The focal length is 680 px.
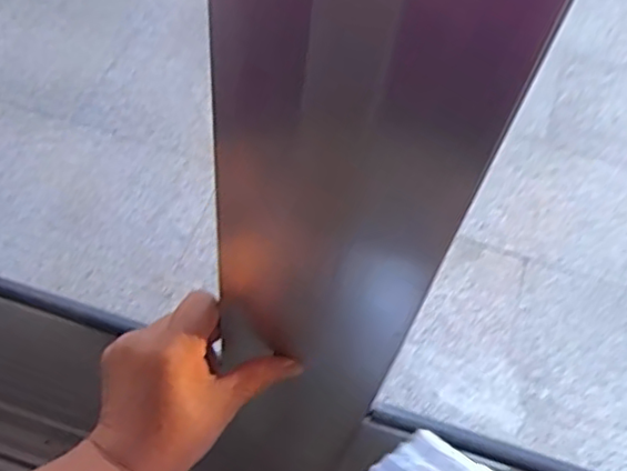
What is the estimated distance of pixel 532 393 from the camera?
1.040m

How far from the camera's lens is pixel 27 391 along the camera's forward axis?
82.4cm

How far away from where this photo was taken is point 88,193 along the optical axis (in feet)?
4.123

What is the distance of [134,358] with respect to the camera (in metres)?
0.377

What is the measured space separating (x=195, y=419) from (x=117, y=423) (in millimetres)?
45

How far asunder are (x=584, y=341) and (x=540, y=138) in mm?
450

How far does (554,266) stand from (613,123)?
0.391 meters

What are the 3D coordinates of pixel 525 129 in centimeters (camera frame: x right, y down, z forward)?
(43.2, -21.1, 145.6)

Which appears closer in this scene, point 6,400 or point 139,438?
point 139,438

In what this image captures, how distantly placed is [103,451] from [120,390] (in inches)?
1.41

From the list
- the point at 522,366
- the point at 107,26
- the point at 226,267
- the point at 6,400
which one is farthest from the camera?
the point at 107,26

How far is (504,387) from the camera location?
104.0 centimetres

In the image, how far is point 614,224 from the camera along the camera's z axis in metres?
1.336

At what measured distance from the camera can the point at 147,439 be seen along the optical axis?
0.364 metres

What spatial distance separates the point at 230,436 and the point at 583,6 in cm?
135.6

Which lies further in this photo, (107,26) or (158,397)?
(107,26)

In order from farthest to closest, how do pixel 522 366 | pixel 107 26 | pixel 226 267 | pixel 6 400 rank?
1. pixel 107 26
2. pixel 522 366
3. pixel 6 400
4. pixel 226 267

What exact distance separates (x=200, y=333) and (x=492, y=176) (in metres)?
1.074

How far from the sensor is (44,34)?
4.767 ft

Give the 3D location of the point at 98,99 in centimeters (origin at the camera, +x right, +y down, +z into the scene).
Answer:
(-42.8, -26.4, 136.6)

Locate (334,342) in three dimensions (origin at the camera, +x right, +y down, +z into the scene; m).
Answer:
(0.012, 0.063, 0.391)

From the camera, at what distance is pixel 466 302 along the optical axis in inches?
47.47

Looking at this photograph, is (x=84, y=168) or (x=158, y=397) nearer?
(x=158, y=397)
